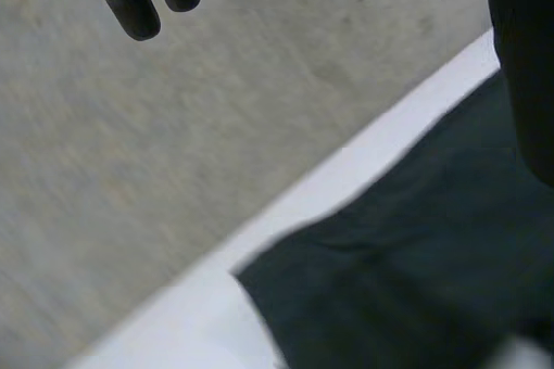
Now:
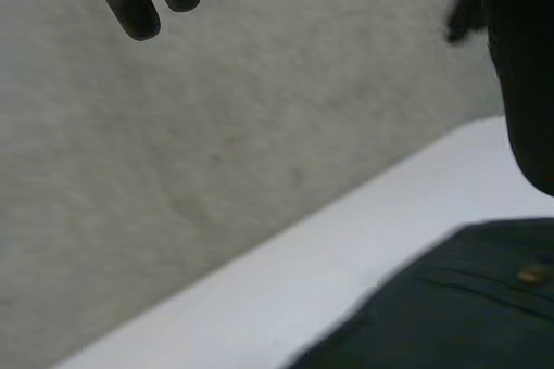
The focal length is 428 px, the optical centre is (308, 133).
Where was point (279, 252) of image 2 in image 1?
[425, 100]
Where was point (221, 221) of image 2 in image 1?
[361, 82]
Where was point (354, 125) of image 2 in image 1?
out of view
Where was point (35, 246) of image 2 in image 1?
[211, 126]
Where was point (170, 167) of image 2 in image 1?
[305, 37]
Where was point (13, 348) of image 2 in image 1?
[218, 209]
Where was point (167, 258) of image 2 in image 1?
[321, 122]
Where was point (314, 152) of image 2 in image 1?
out of view
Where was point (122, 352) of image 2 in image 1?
[305, 202]
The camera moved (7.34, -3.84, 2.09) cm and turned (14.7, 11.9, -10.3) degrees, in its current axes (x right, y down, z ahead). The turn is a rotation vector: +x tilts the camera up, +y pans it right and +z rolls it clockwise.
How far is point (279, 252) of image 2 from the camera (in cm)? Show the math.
In image 1: (425, 100)
Lens distortion: small
With the camera's turn undone = (425, 100) rotated by (-14.7, -11.9, 10.3) degrees = (329, 223)
Parallax in x = 329 - 279 = 50 px
Pixels from centre = 329 - 308 = 21 px
Depth = (focal length * move right - pixels from centre * move ahead) / parallax = (428 * 7.34 - 21 * 2.09) / 50 = (3141.52 - 43.89) / 50 = 3097.63 / 50 = 62.0 cm
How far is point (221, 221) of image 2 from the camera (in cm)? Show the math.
In image 1: (361, 82)
Lens distortion: small
With the camera's turn undone = (361, 82) rotated by (-14.7, -11.9, 10.3) degrees = (270, 194)
Parallax in x = 270 - 221 = 49 px
Pixels from centre = 270 - 308 = -38 px
Depth = (focal length * move right - pixels from centre * move ahead) / parallax = (428 * 7.34 - (-38) * 2.09) / 49 = (3141.52 - (-79.42)) / 49 = 3220.94 / 49 = 65.7 cm
